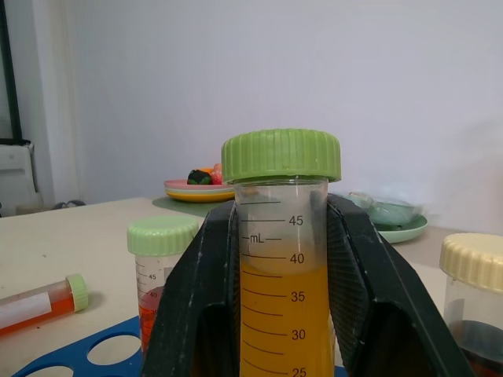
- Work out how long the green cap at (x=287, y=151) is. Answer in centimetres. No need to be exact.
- Roughly 3 cm at its longest.
